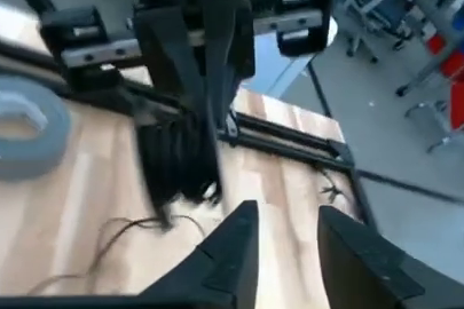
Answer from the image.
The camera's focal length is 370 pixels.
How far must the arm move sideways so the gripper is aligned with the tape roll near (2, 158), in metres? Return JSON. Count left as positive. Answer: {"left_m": 0.30}
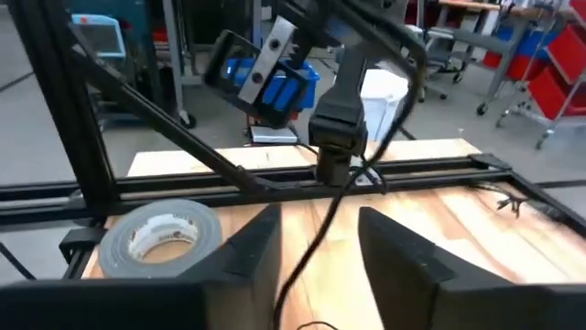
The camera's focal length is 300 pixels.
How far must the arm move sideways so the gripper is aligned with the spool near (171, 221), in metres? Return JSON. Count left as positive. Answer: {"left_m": 0.17}
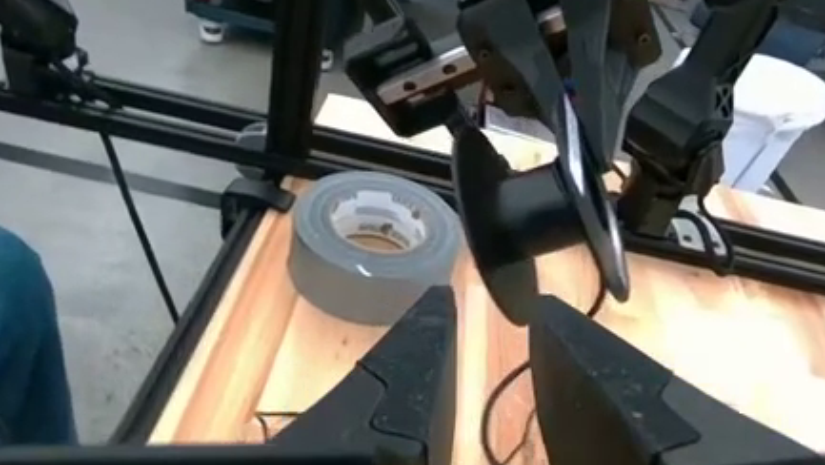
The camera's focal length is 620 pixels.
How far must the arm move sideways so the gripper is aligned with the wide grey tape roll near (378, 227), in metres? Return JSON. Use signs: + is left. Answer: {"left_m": 0.06}
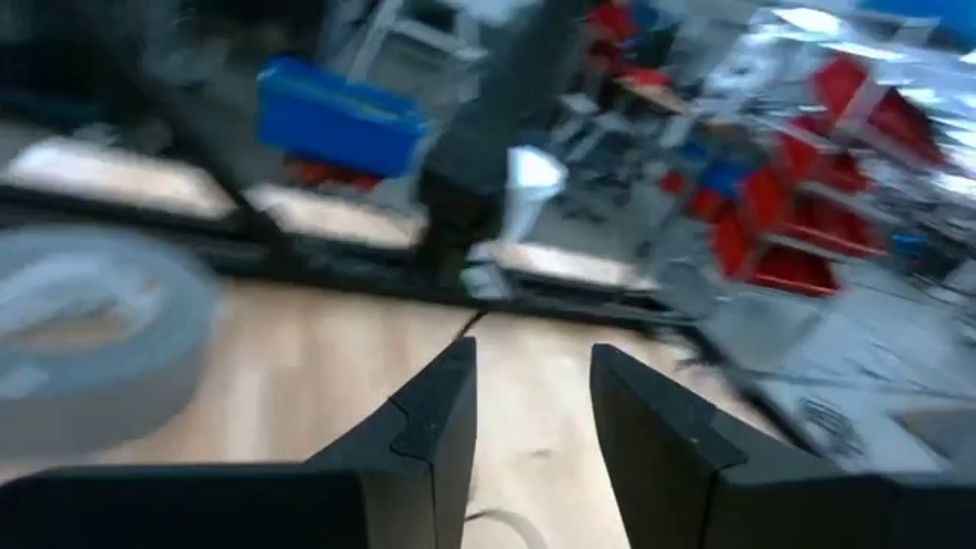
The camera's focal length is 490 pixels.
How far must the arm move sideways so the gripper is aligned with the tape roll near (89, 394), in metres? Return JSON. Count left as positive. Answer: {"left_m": 0.20}
